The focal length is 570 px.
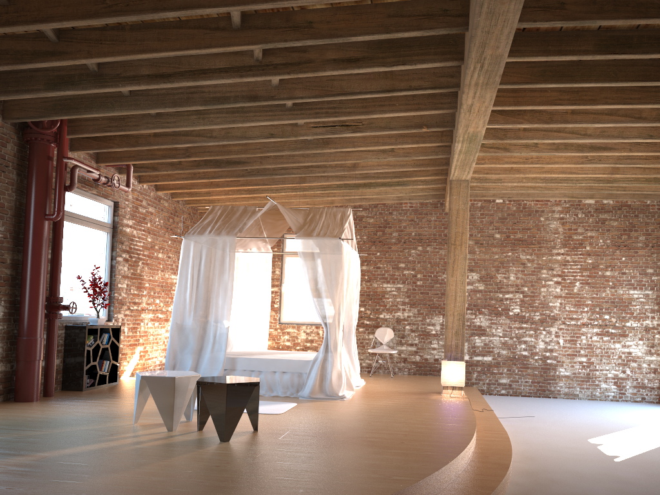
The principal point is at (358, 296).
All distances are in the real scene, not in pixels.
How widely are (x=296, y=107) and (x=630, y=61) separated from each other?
3.44m

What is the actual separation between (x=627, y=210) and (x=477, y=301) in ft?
10.5

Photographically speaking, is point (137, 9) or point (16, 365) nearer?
point (137, 9)

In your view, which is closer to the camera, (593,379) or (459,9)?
(459,9)

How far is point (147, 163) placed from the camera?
27.8 ft

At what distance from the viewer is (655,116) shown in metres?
6.49

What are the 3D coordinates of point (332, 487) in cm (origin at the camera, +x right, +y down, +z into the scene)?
(-16, 120, 358)

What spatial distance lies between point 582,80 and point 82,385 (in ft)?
22.3

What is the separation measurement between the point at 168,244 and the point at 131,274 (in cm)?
137

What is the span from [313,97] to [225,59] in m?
0.94

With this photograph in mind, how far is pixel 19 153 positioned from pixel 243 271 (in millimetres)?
3843

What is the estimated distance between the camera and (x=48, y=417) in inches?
218

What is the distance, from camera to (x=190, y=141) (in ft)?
23.5

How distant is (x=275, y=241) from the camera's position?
30.5 ft

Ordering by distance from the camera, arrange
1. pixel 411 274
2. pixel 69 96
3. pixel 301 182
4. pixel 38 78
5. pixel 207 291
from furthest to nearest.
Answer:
pixel 411 274
pixel 301 182
pixel 207 291
pixel 69 96
pixel 38 78

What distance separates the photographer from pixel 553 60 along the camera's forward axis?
18.0 ft

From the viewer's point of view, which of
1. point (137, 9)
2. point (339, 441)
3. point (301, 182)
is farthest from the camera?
point (301, 182)

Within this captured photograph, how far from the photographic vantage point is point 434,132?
7386 mm

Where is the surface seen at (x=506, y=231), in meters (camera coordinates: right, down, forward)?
(2.80, -1.24, 10.74)

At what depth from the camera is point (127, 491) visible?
337 cm

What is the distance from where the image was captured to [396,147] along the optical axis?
8033 millimetres

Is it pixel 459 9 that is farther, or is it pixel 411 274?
pixel 411 274

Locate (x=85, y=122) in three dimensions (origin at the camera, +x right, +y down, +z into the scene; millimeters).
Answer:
(-3236, -2056, 6722)
